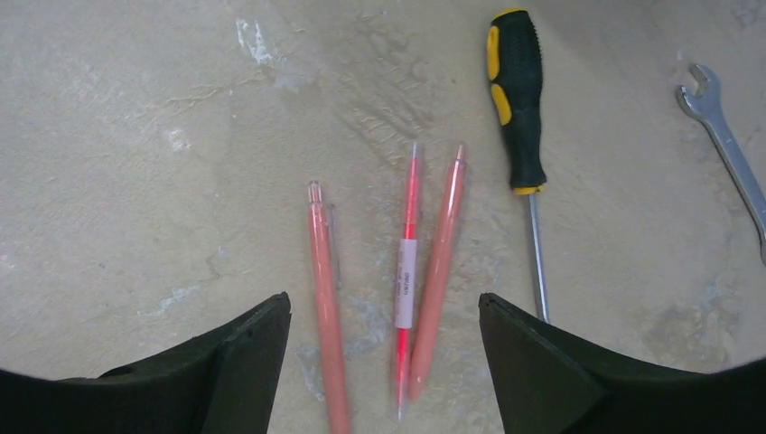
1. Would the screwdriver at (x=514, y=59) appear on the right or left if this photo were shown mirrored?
left
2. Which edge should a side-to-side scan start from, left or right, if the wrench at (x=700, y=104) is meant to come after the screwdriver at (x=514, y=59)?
left
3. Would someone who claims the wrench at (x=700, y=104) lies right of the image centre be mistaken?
no
